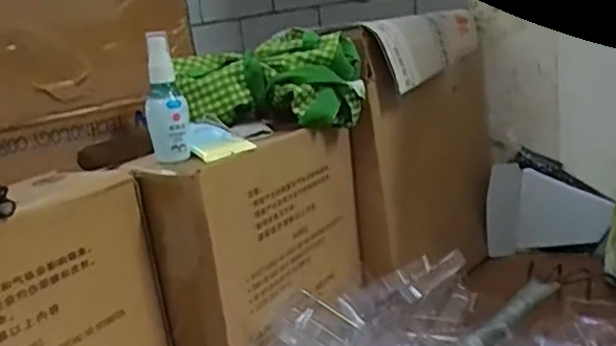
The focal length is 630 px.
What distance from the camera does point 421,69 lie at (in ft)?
2.619

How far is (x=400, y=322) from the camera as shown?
686 mm

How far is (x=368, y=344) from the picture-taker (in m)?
0.634

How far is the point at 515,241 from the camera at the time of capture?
1.010 meters

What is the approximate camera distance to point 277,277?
0.656m

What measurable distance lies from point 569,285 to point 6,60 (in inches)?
29.18

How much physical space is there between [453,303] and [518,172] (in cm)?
35.9

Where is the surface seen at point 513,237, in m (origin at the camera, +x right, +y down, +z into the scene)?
(0.329, 0.103, 1.009)

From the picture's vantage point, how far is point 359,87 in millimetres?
718

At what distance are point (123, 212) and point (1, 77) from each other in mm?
272

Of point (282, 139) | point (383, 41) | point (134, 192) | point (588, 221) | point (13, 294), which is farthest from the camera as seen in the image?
point (588, 221)

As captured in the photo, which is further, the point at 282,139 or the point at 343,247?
the point at 343,247

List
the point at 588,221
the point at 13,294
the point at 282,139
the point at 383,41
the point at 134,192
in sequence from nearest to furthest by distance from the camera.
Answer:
the point at 13,294 < the point at 134,192 < the point at 282,139 < the point at 383,41 < the point at 588,221

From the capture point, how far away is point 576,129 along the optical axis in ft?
3.204

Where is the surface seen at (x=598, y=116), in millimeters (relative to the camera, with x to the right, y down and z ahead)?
(443, -85, 963)

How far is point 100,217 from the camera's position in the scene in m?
0.537

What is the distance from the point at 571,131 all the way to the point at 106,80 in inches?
27.10

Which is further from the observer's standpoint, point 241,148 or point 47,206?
point 241,148

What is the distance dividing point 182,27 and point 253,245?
0.367 meters

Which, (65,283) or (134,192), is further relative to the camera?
(134,192)

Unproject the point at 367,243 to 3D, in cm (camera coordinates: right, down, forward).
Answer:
(7.5, 9.0, 80.0)

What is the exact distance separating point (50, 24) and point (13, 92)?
0.089m

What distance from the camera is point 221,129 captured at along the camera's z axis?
66.5 cm
